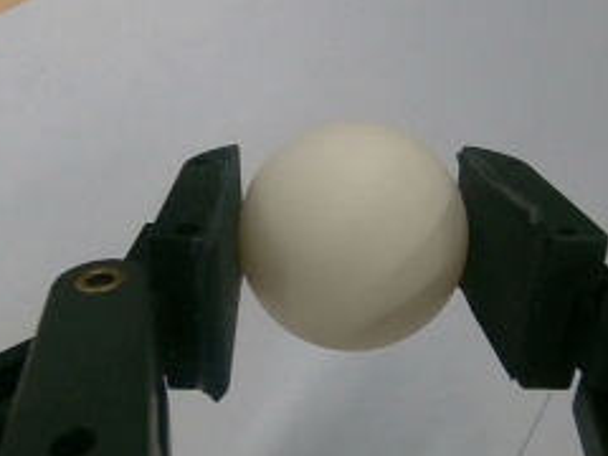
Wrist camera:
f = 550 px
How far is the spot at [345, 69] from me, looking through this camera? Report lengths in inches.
10.9 in
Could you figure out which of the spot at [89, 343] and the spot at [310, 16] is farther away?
the spot at [310, 16]
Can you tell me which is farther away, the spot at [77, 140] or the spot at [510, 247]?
the spot at [77, 140]
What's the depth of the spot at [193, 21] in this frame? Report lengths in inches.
11.2 in
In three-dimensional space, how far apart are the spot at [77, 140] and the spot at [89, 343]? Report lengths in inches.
7.5 in
